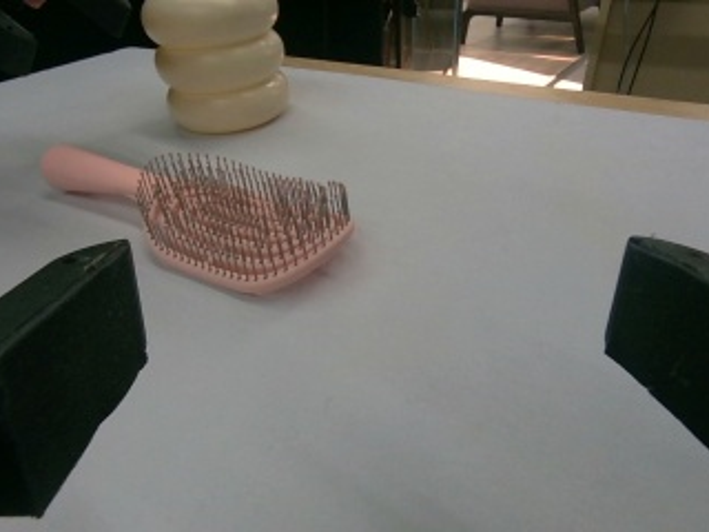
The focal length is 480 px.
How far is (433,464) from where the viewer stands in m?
0.150

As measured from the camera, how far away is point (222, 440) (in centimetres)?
16.2

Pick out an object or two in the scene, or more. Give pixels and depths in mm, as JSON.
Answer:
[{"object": "brush", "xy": [238, 218], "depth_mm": 249}, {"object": "cream bowl", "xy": [218, 67], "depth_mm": 355}]

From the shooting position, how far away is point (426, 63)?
2.143 meters

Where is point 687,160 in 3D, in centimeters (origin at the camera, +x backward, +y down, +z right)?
(-29.4, -6.3, 20.1)

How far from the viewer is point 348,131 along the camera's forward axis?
378 millimetres

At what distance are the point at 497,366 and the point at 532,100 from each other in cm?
29.9

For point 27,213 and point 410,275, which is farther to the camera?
point 27,213

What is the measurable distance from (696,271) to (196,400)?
159mm

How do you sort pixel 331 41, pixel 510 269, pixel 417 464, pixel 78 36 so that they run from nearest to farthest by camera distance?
pixel 417 464 → pixel 510 269 → pixel 78 36 → pixel 331 41

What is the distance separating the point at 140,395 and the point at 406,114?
1.005ft

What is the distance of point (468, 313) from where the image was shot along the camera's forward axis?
0.663ft

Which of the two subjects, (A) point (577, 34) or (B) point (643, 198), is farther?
(A) point (577, 34)

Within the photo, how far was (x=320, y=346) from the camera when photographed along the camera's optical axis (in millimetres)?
194

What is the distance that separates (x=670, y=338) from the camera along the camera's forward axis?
0.081m

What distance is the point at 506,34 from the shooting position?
11.596 ft

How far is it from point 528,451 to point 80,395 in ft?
0.429

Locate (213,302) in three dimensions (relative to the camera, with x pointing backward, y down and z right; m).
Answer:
(-0.222, 0.017, -0.066)
